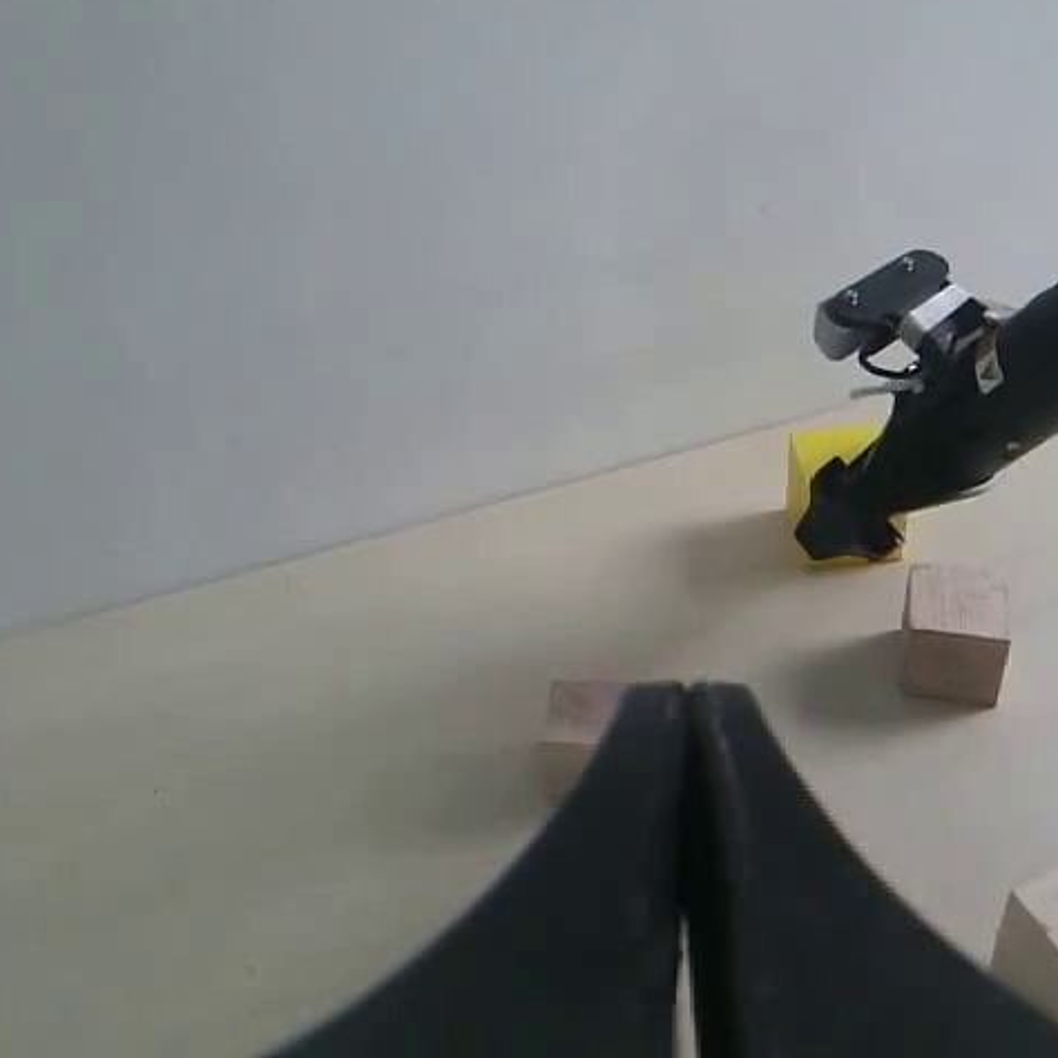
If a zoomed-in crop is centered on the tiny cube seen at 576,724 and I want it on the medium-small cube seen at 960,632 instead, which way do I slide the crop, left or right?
right
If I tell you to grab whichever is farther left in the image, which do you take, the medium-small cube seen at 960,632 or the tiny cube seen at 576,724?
the tiny cube
